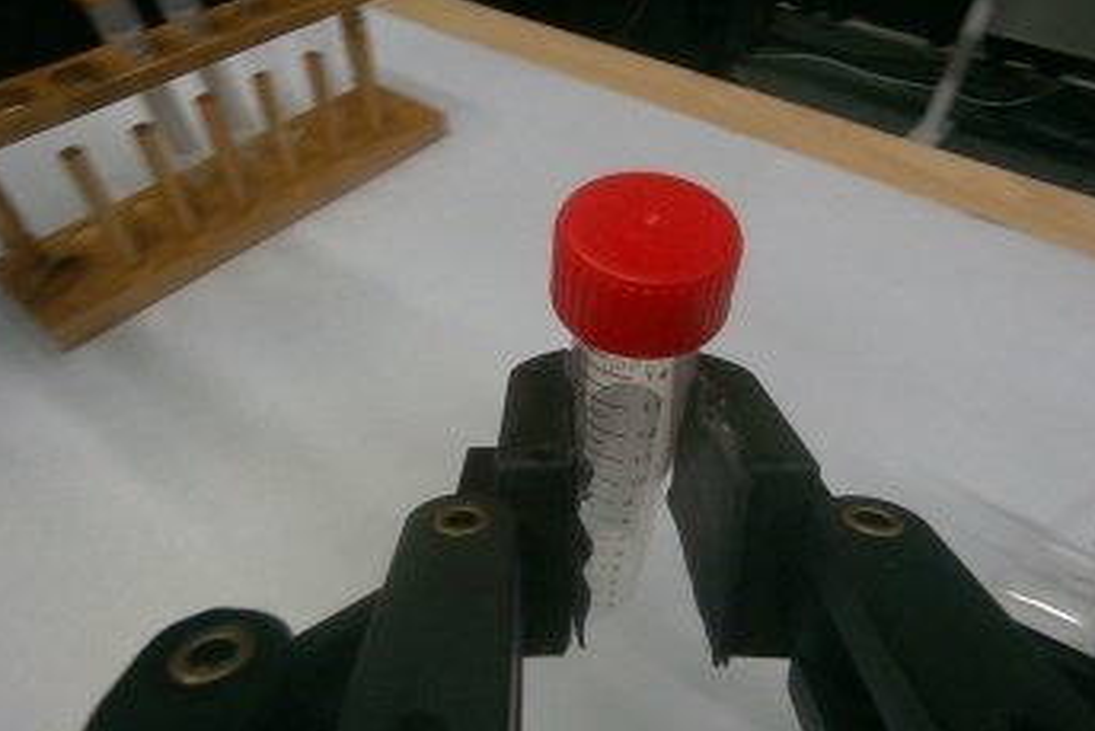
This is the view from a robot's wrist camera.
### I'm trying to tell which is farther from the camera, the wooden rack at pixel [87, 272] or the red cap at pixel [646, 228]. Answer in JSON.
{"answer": "wooden rack"}

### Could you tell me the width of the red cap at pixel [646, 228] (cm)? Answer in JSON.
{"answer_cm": 1.6}

